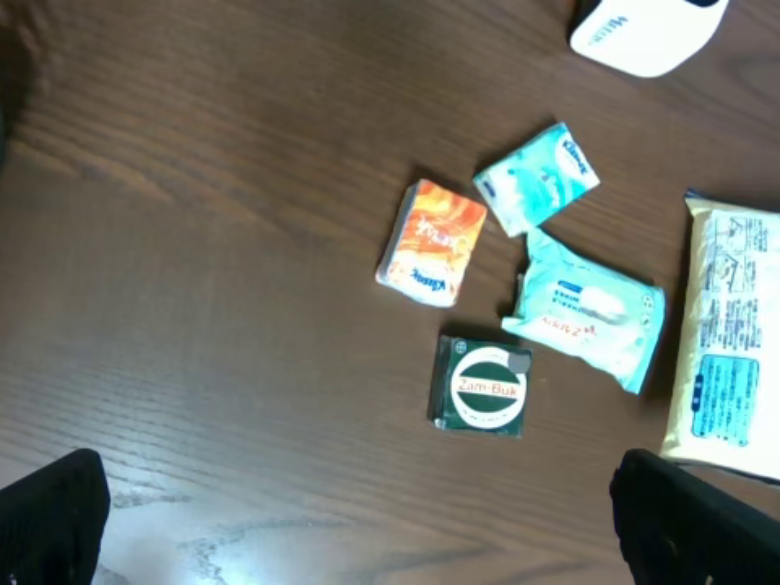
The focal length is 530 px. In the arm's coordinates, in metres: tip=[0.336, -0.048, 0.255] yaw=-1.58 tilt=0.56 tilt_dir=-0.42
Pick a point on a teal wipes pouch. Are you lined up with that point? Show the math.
Teal wipes pouch: at (590, 314)
Where the gripper would land: (256, 364)
Gap right in the picture ≈ 0.228 m
Gap up in the picture ≈ 0.036 m
Picture right, in the arm's axes = (cos(yaw), sin(yaw)) = (cos(-1.58), sin(-1.58)) = (-0.009, -1.000)
Picture up, in the arm's axes = (-sin(yaw), cos(yaw)) = (1.000, -0.009)
Move = gap right × picture right + gap up × picture up = 0.228 × (-0.009, -1.000) + 0.036 × (1.000, -0.009) = (0.034, -0.228) m
New position = tip + move = (0.336, -0.048) + (0.034, -0.228) = (0.370, -0.276) m
Length of the move = √(0.034² + (-0.228)²) = 0.231 m
Lined up (within 0.02 m)? 0.231 ≥ 0.02, so no
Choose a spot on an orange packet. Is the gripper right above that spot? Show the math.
Orange packet: at (439, 221)
Where the gripper would land: (256, 364)
Gap right in the picture ≈ 0.115 m
Gap up in the picture ≈ 0.096 m
Picture right, in the arm's axes = (cos(yaw), sin(yaw)) = (cos(-1.58), sin(-1.58)) = (-0.009, -1.000)
Picture up, in the arm's axes = (-sin(yaw), cos(yaw)) = (1.000, -0.009)
Move = gap right × picture right + gap up × picture up = 0.115 × (-0.009, -1.000) + 0.096 × (1.000, -0.009) = (0.095, -0.116) m
New position = tip + move = (0.336, -0.048) + (0.095, -0.116) = (0.431, -0.164) m
Length of the move = √(0.095² + (-0.116)²) = 0.150 m
Lined up (within 0.02 m)? 0.150 ≥ 0.02, so no
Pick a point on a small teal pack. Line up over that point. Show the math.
Small teal pack: at (530, 186)
Where the gripper would land: (256, 364)
Gap right in the picture ≈ 0.183 m
Gap up in the picture ≈ 0.125 m
Picture right, in the arm's axes = (cos(yaw), sin(yaw)) = (cos(-1.58), sin(-1.58)) = (-0.009, -1.000)
Picture up, in the arm's axes = (-sin(yaw), cos(yaw)) = (1.000, -0.009)
Move = gap right × picture right + gap up × picture up = 0.183 × (-0.009, -1.000) + 0.125 × (1.000, -0.009) = (0.123, -0.184) m
New position = tip + move = (0.336, -0.048) + (0.123, -0.184) = (0.459, -0.232) m
Length of the move = √(0.123² + (-0.184)²) = 0.221 m
Lined up before moving (within 0.02 m)? 0.221 ≥ 0.02, so no
